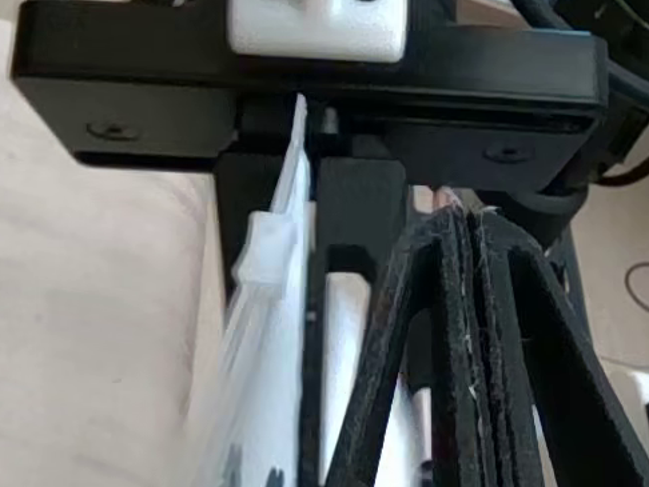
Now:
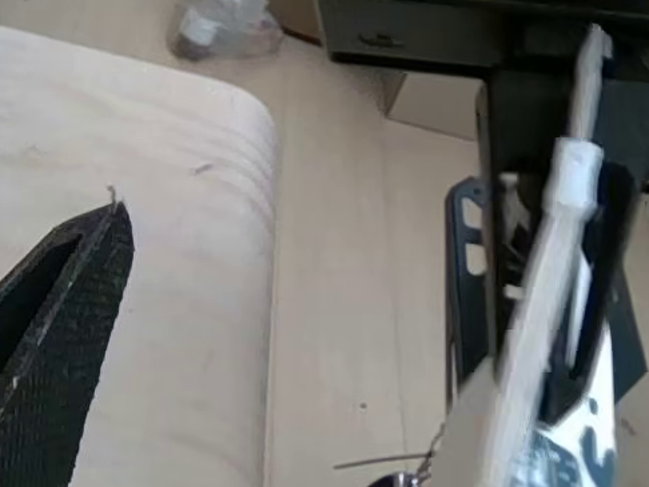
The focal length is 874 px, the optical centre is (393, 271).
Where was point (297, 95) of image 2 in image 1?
hidden
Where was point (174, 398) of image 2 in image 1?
[81, 415]
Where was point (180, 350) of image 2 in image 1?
[91, 361]
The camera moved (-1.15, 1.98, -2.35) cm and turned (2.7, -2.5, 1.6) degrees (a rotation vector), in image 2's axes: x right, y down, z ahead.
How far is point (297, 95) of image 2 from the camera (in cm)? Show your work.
Same point in image 1: hidden, so can't triangulate
Depth by eye ≈ 163.8 cm
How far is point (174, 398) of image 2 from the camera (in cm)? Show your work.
Same point in image 1: (81, 415)
Lens distortion: small
Without the rotation = (81, 415) rotated by (-2.7, 2.5, -1.6) degrees = (125, 463)
Disparity in y = 463 - 398 = 65 px
Pixels from centre = 463 - 271 = 192 px
Depth = (focal length * move down - pixels from centre * move ahead) / disparity = (874 * 1.98 - 192 * (-2.35)) / 65 = (1730.52 - (-451.2)) / 65 = 2181.72 / 65 = 33.6 cm
